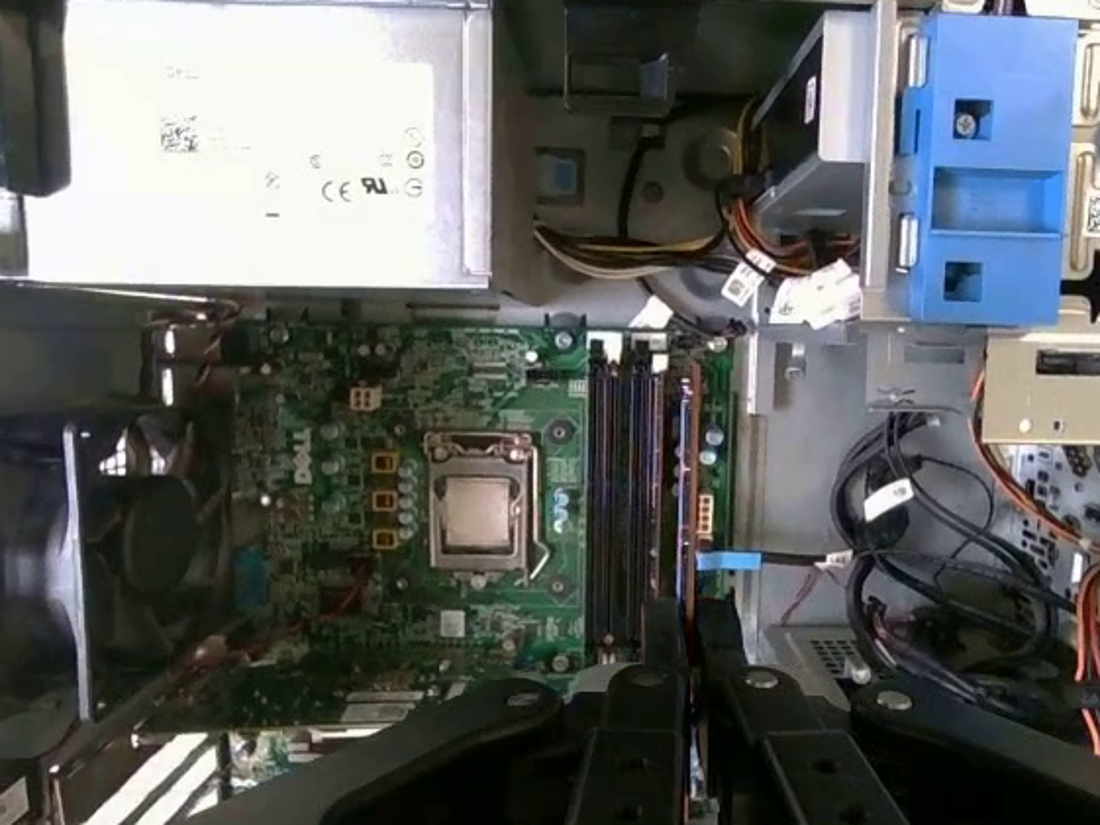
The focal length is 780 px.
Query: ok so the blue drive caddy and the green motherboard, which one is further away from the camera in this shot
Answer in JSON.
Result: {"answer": "green motherboard"}
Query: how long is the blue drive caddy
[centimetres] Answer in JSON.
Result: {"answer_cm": 8.2}
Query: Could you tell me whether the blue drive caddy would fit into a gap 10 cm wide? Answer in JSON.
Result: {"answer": true}
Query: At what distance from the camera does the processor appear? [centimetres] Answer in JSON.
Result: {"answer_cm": 36.6}
